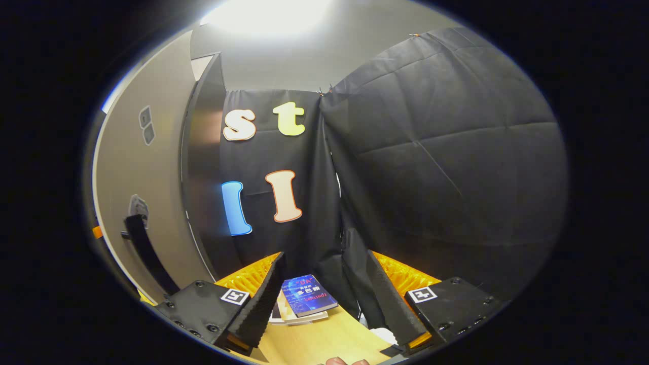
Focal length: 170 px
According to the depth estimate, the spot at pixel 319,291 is 530 millimeters from the camera.
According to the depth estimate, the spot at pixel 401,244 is 582 millimeters from the camera.
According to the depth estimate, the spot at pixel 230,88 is 742 millimeters from the camera.
